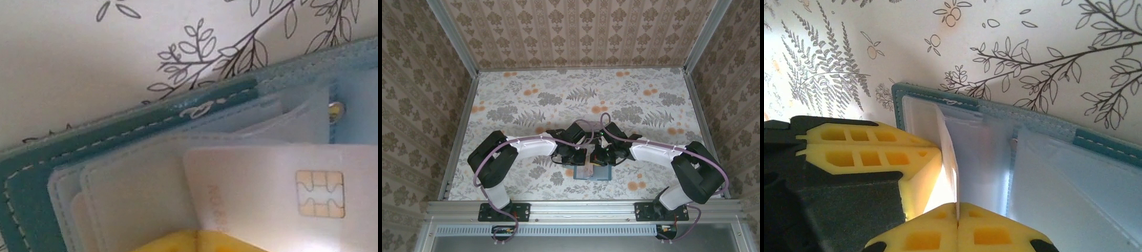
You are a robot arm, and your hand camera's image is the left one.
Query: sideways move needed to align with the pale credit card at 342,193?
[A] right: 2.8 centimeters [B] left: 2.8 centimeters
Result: A
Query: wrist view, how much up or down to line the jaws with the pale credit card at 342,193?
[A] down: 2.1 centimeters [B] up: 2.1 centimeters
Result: B
